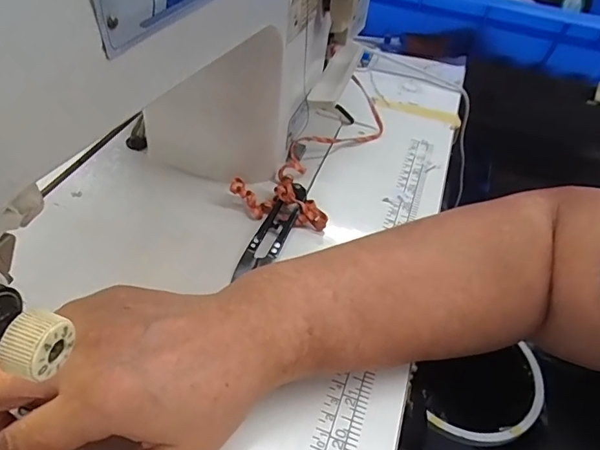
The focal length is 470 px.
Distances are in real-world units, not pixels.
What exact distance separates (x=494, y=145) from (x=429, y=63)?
56.1 centimetres

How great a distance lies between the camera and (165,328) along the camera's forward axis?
0.735 ft

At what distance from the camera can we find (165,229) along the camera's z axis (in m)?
0.360

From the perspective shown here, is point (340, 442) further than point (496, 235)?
No

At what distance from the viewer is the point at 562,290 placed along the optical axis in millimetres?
282

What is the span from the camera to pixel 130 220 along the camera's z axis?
357 millimetres

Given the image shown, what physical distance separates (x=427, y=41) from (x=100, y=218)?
46.0 cm

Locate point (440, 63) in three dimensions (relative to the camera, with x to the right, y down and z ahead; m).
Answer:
(0.177, -0.203, 0.598)

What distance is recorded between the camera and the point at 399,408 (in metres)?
0.267

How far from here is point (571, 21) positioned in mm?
533

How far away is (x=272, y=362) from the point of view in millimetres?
231

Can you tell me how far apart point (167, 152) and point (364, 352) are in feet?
0.763

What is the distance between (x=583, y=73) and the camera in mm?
586

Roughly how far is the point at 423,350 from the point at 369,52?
41.0 centimetres

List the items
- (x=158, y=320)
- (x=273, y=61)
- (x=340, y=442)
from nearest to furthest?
1. (x=158, y=320)
2. (x=340, y=442)
3. (x=273, y=61)

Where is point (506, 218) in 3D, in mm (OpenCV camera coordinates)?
(128, -4, 294)

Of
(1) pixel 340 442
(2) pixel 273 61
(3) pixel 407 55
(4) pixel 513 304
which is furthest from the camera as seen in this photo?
(3) pixel 407 55

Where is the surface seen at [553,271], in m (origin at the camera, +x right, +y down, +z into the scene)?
(0.153, 0.028, 0.287)

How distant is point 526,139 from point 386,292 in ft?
3.032

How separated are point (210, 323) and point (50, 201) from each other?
7.63 inches

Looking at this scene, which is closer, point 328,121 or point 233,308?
point 233,308

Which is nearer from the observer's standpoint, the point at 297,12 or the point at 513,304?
the point at 513,304

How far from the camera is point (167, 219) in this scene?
36.6 centimetres
